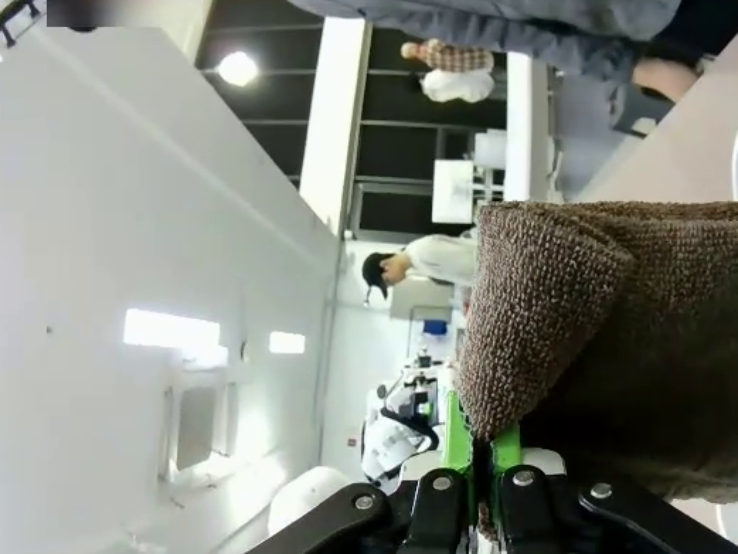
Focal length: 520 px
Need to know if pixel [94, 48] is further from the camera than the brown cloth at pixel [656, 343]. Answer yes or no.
yes
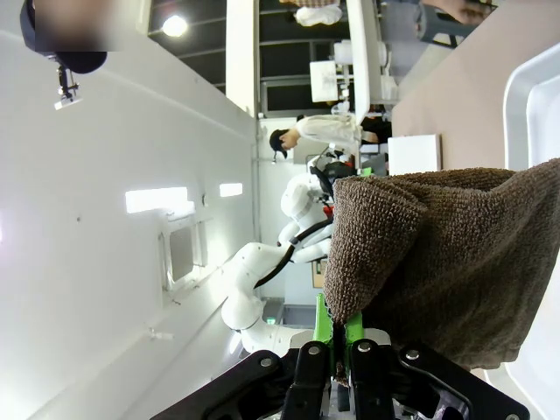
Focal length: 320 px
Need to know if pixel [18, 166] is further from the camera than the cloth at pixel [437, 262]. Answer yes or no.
yes
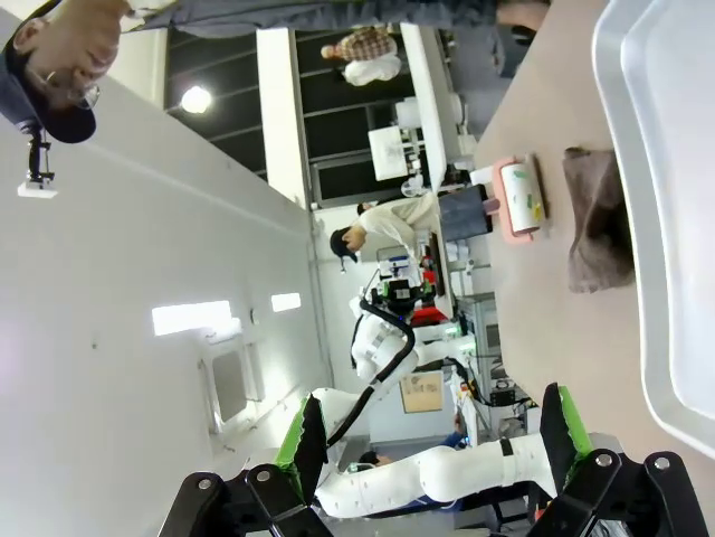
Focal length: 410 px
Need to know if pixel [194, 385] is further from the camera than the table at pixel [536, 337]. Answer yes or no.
yes
